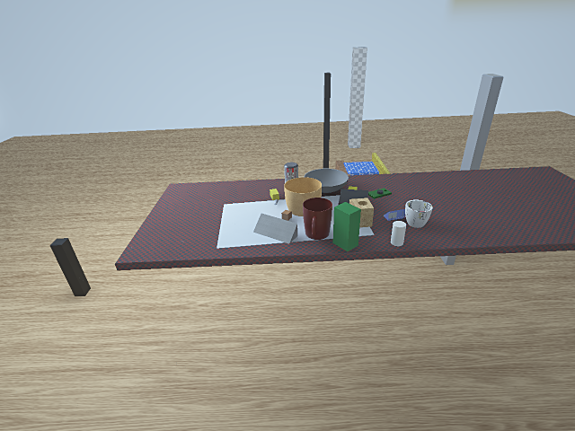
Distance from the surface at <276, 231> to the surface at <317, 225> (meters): 0.14 m
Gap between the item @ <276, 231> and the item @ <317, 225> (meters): 0.02 m
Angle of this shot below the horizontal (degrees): 30°
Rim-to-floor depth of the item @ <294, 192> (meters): 0.10 m
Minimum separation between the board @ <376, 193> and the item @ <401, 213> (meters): 0.12 m
